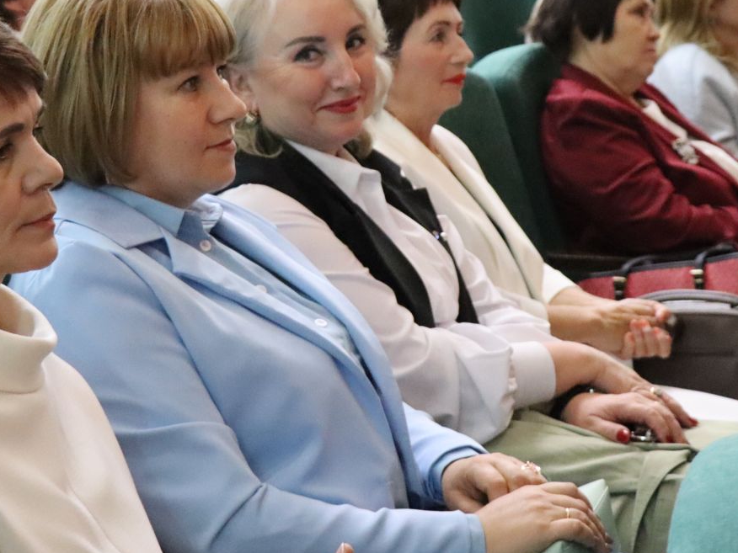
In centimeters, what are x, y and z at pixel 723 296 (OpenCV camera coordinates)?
(63, 4, 301)

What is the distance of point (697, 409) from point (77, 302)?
1299mm

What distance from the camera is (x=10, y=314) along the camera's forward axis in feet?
5.54

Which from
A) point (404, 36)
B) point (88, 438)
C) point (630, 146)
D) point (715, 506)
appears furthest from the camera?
point (630, 146)

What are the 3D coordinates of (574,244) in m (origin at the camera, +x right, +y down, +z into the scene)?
(0.43, -0.07, 3.53)

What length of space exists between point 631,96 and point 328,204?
1348 millimetres

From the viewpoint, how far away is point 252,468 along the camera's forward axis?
196 centimetres

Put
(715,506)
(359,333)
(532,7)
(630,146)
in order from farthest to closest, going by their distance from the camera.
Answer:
(532,7), (630,146), (359,333), (715,506)

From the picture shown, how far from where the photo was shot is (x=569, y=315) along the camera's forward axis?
2.96 metres

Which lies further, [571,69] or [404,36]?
[571,69]

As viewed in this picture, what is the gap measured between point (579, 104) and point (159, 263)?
1.66 m

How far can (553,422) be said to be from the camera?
258 cm

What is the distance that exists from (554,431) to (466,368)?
19 centimetres

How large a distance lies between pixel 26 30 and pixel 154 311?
38 centimetres

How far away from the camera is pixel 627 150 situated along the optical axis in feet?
11.2

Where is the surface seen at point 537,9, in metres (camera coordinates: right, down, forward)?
(0.36, -0.57, 3.60)

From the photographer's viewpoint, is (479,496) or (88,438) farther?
(479,496)

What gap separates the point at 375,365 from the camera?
2093mm

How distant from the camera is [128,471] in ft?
5.82

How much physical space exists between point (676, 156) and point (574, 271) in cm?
37

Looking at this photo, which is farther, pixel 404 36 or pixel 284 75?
pixel 404 36

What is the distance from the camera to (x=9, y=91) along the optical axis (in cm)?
163

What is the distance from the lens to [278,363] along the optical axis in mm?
1947
